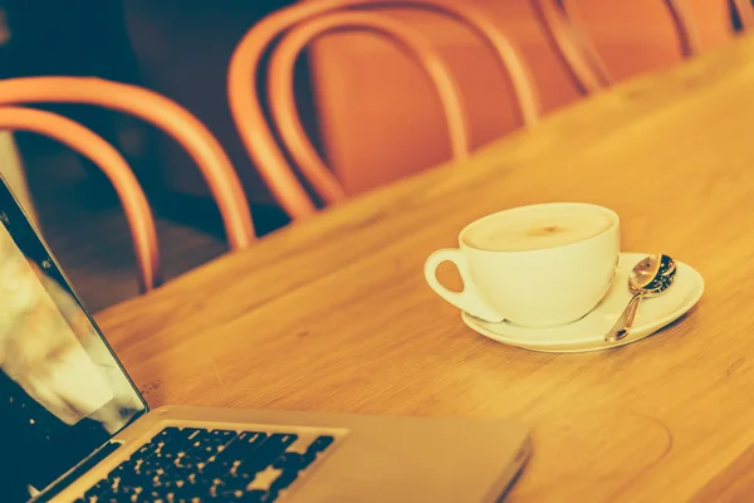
Operator: For a two-finger grasp, how wide is the spoon handle located at (625, 320), in cm? Number only.
Robot: 0.9
Operator: In the real world, how long is the white coffee cup, in cm? Number only.
Robot: 12.1
Operator: How much length does the white saucer have, in cm? Number only.
Robot: 14.8
Operator: I need the actual distance from the cup handle located at (469, 287) to the white saucer located at (605, 316), not the on-screen one. I need it in cm. Number only.
Robot: 9.0
